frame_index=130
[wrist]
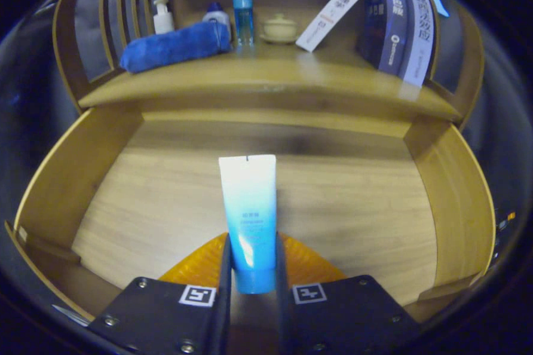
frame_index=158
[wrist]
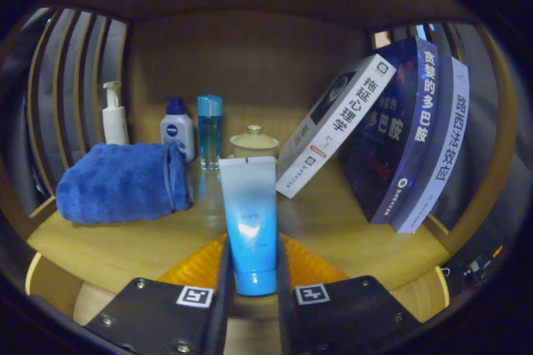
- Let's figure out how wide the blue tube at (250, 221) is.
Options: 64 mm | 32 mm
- 32 mm
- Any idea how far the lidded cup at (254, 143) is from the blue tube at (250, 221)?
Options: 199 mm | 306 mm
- 199 mm
